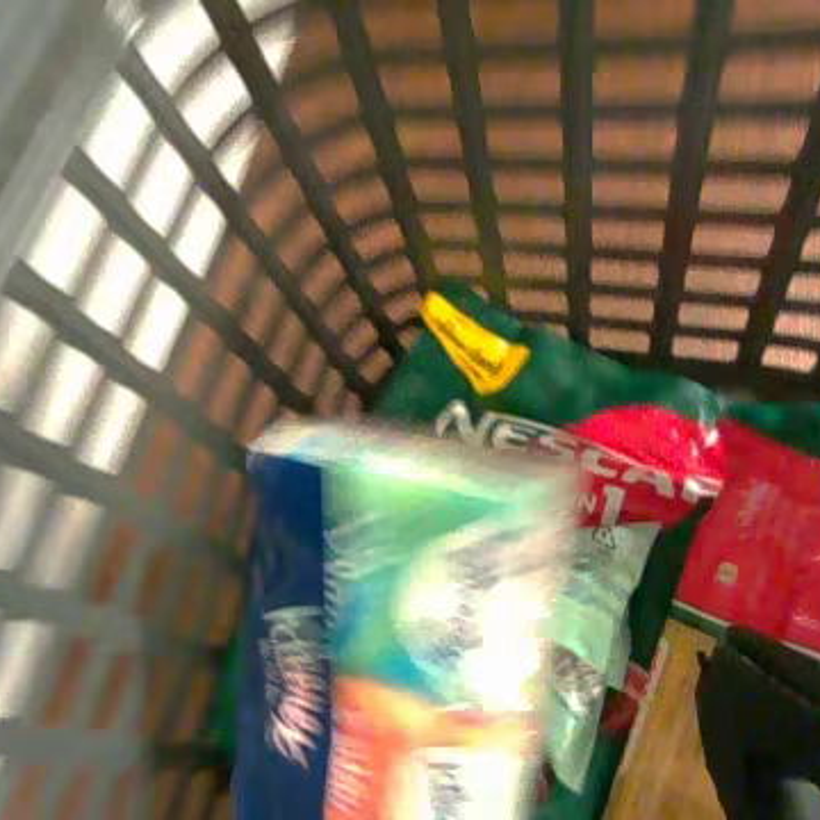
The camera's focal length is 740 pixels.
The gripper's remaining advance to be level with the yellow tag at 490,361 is 9 inches.
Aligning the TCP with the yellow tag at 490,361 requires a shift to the right.
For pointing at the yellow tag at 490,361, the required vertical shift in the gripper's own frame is down.
